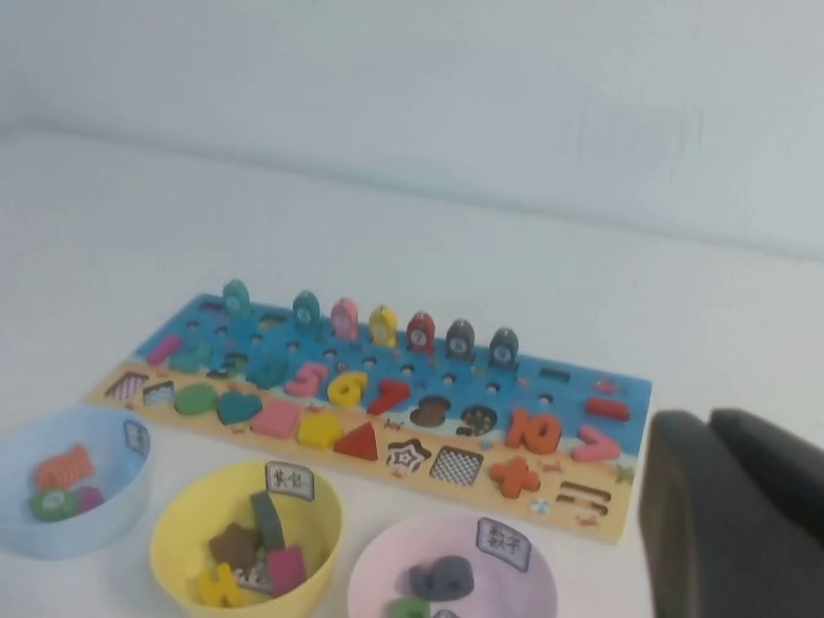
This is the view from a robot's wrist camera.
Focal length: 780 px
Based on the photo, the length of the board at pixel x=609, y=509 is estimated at 44.2 cm.
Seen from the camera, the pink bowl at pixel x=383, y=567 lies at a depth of 48.0 cm.
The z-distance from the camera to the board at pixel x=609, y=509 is 53.5 cm.
